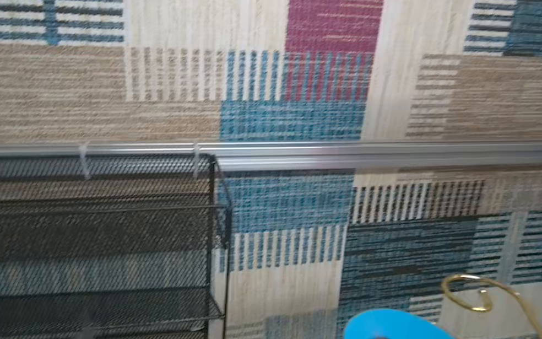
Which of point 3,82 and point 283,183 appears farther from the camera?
point 283,183

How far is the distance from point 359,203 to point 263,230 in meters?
0.160

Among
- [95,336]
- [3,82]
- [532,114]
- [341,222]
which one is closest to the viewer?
[3,82]

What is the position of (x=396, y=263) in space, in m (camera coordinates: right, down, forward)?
(0.211, 0.149, 0.667)

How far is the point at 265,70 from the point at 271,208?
0.192m

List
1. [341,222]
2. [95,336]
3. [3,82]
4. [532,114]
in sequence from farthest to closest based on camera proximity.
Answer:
1. [532,114]
2. [341,222]
3. [95,336]
4. [3,82]

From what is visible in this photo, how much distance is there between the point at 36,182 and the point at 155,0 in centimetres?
24.1

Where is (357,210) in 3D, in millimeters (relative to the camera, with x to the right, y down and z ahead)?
(133, 59, 609)

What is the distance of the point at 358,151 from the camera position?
0.510 metres

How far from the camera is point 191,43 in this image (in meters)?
0.441

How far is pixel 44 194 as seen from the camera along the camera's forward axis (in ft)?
1.357

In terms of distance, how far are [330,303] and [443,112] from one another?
34.1 cm

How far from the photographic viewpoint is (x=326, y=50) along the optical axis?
500 millimetres

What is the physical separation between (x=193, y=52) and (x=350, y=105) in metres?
0.235

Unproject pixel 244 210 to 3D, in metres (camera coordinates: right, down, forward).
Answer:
(-0.042, 0.056, 0.547)

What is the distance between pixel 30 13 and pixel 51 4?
2.5cm

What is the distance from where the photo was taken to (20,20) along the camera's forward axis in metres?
0.377

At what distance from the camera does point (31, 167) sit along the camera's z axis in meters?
0.396

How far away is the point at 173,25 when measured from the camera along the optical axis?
0.428 meters

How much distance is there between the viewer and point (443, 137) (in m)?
0.616

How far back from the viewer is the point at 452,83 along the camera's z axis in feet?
1.915

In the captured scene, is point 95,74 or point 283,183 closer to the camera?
point 95,74

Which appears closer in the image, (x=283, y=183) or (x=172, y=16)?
(x=172, y=16)
